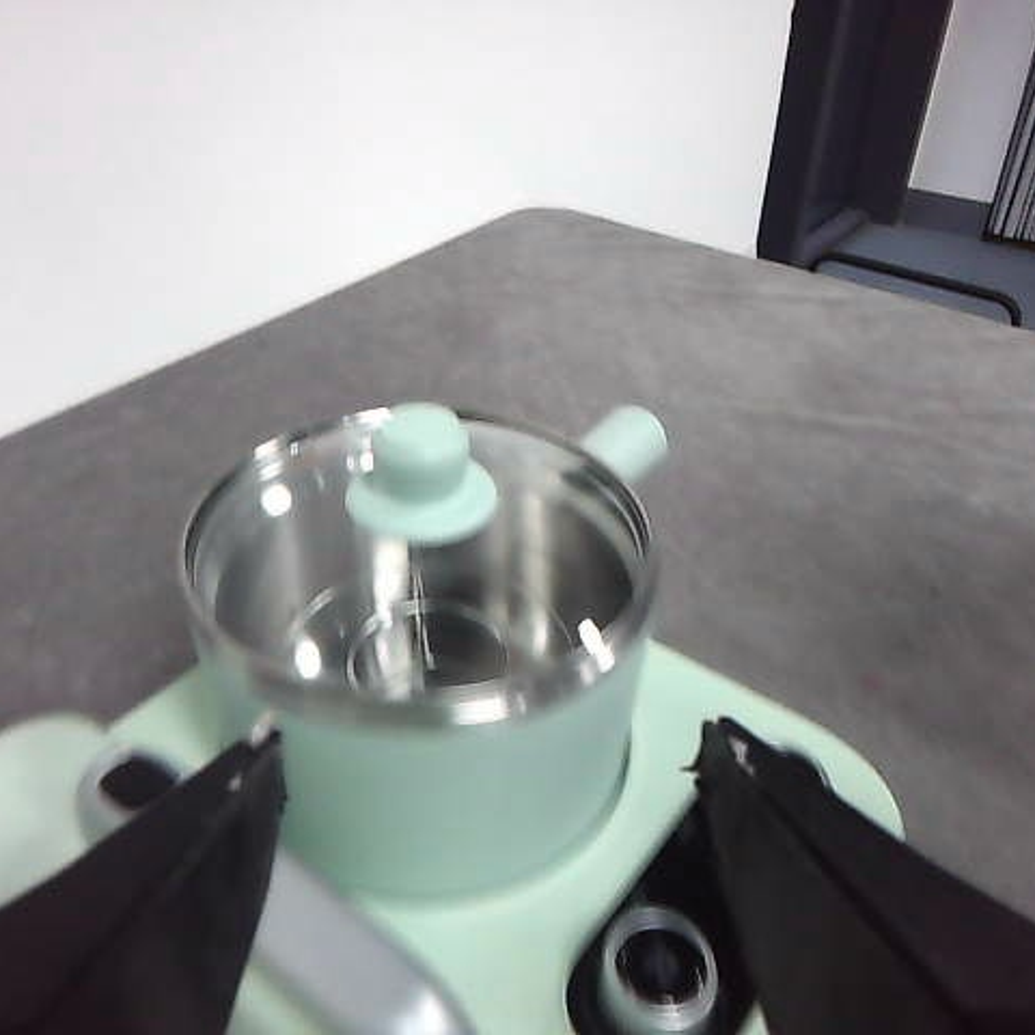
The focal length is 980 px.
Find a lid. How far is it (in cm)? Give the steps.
Location: (436, 518)
Edges: (187, 554), (654, 571)
Span in pixels = √((654 - 187)² + (571 - 554)²) = 467 px
Real span ≈ 15.4 cm
Depth = focal length · real span / span in pixels = 980 · 15.4 / 467 = 32.3 cm
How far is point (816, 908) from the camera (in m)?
0.086
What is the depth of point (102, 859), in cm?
8.8
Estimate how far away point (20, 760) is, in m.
0.326
